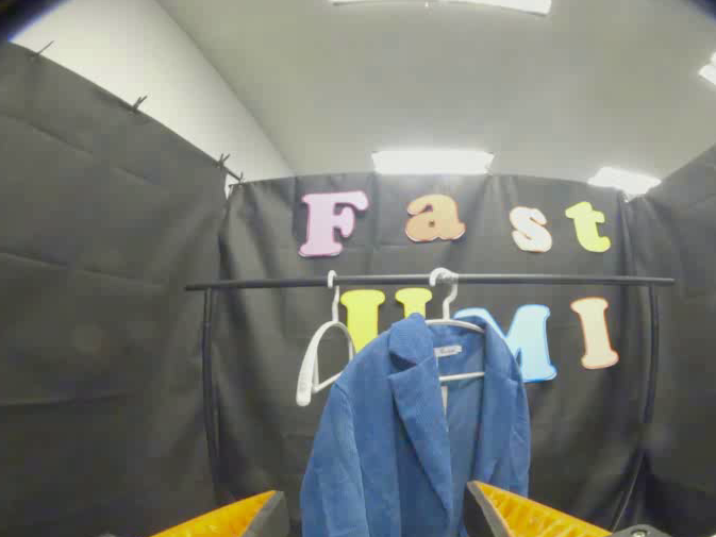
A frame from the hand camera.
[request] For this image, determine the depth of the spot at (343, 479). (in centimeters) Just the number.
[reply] 35
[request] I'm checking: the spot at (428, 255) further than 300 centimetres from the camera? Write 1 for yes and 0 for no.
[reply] 0
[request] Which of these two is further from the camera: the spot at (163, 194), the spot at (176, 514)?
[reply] spot at (163, 194)
